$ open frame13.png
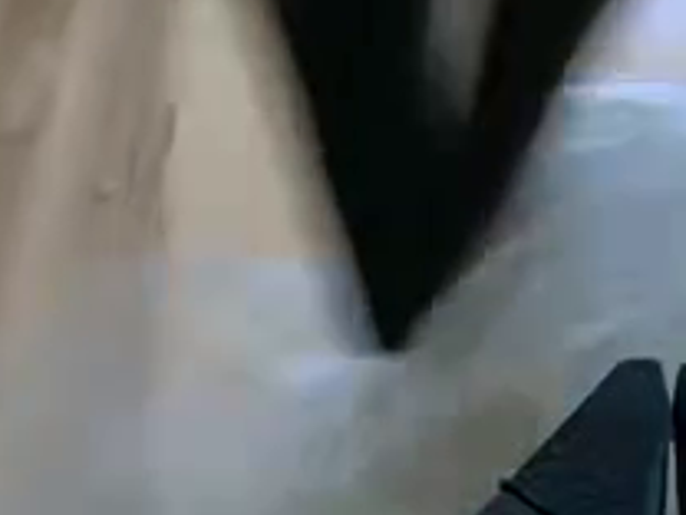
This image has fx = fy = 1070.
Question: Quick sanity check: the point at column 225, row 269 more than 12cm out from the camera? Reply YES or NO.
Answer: YES

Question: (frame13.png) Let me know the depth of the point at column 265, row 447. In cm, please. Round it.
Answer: I'd say 23cm.

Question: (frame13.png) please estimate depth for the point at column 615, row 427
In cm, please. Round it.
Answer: 8cm from the camera.

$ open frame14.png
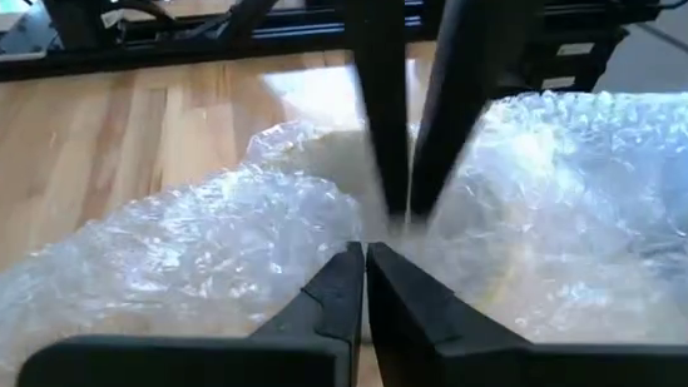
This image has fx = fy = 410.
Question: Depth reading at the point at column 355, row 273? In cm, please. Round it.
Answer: Somewhere near 8cm.

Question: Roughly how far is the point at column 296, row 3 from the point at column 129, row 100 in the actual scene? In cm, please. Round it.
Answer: Close to 20cm.

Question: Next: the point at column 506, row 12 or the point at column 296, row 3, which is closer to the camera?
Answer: Pretty sure it's the point at column 506, row 12.

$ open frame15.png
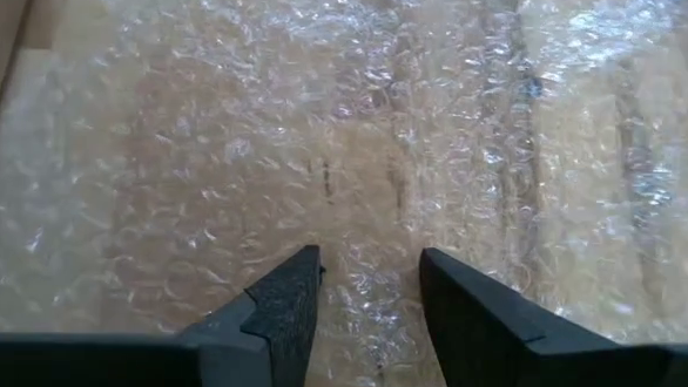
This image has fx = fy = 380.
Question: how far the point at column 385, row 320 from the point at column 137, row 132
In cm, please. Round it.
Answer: Just about 9cm.

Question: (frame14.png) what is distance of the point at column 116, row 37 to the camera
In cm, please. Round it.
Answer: It's roughly 39cm from the lens.

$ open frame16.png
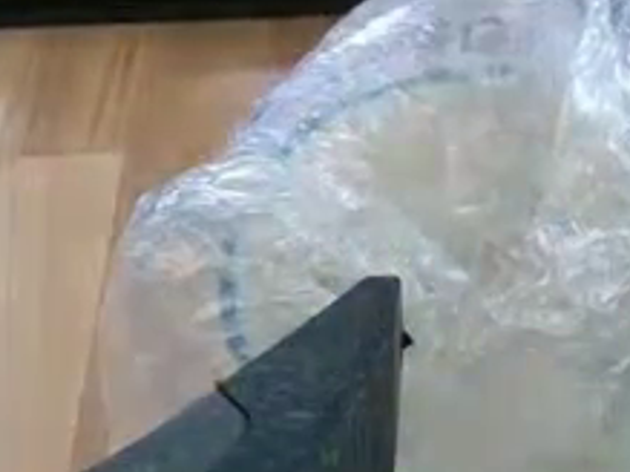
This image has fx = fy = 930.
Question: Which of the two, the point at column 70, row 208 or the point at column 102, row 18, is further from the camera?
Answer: My answer is the point at column 102, row 18.

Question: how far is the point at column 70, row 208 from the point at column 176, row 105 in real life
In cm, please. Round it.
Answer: Estimated: 6cm.

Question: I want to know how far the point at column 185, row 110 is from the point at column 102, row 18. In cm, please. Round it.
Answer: They're about 7cm apart.

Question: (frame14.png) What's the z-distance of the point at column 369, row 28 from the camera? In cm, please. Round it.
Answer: 9cm.

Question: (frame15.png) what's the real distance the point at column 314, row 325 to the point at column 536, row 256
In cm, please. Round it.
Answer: Roughly 6cm in a straight line.

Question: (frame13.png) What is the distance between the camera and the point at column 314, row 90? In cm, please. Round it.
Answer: Somewhere near 13cm.

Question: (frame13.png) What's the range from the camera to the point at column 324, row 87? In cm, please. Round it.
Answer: Looks like 13cm.

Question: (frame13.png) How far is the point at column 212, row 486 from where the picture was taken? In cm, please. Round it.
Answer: It's 23cm away.

